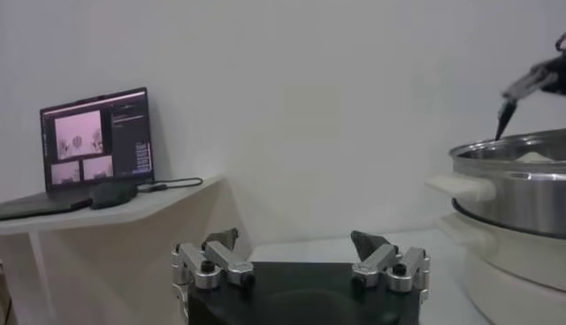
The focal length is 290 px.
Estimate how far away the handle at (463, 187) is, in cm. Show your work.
Actual span ≈ 8.3 cm
Endpoints: (427, 180), (495, 193)
Span in pixels = √((495 − 427)² + (193 − 180)²) = 69 px
Depth = focal length × actual span / span in pixels = 290 × 8.3 / 69 = 34.9 cm
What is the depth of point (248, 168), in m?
0.76
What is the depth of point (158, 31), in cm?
77.5
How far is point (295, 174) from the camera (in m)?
0.74
